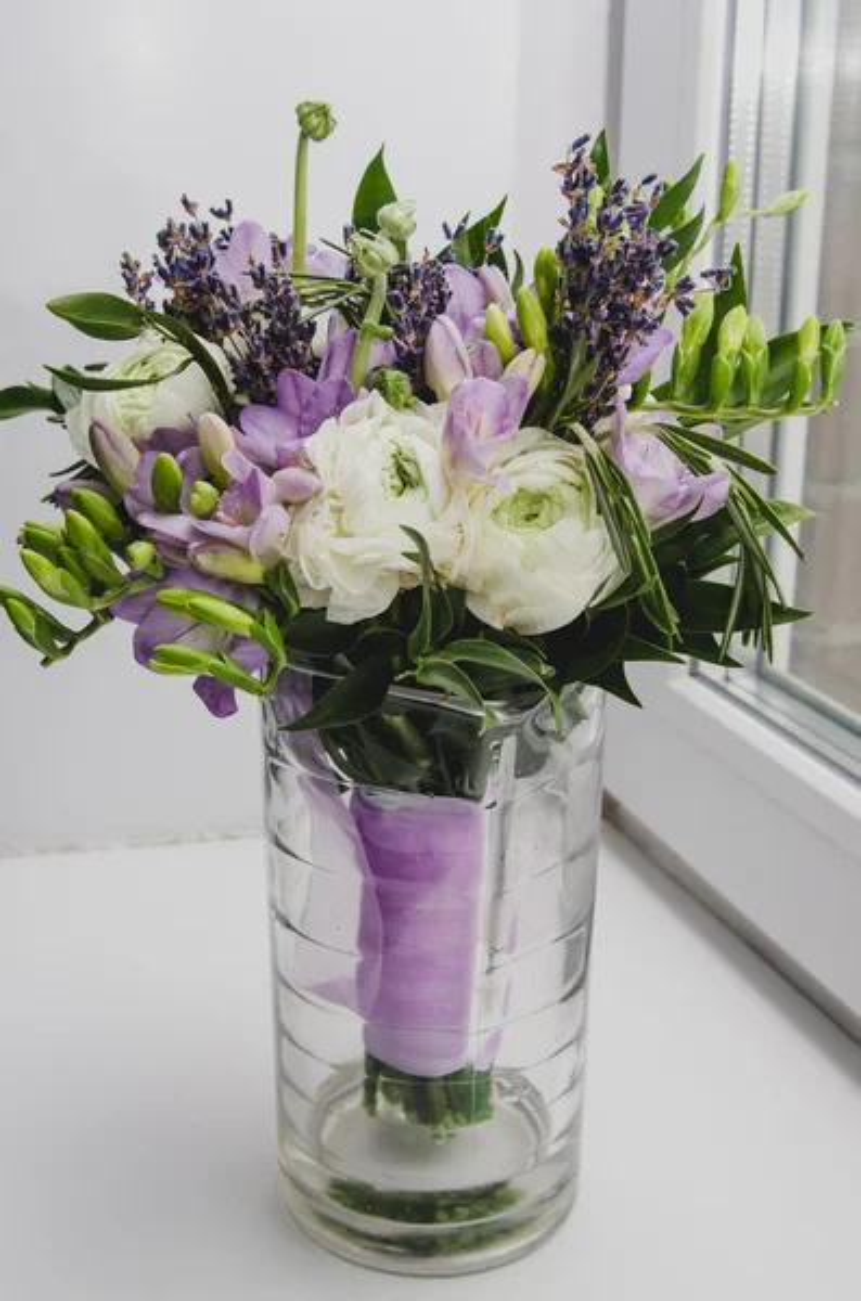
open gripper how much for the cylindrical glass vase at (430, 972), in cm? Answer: 11.1 centimeters
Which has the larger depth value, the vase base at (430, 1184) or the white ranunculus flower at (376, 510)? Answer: the vase base
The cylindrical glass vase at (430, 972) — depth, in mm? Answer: 773 millimeters
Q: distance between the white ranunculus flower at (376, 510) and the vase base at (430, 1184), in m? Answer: 0.262 meters
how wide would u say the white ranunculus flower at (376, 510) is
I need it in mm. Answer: 67 millimeters
